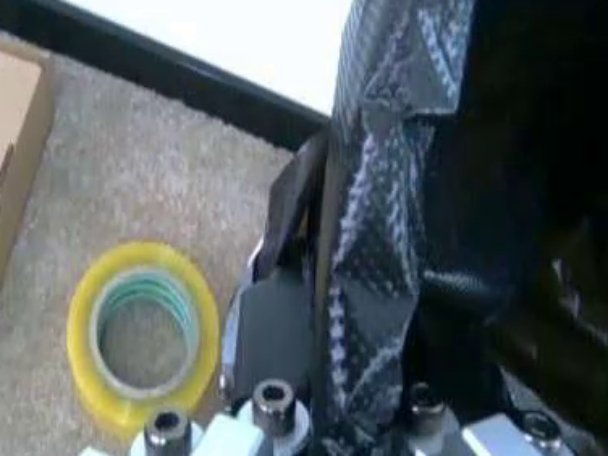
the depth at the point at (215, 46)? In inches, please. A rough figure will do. 20 in.
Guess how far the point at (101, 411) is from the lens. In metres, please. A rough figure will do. 0.39 m.
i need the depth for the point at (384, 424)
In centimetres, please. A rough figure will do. 9 cm.
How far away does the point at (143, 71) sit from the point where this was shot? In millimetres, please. 537 mm.
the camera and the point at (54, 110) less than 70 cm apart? Yep.
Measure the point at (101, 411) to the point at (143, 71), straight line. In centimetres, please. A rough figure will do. 27 cm.
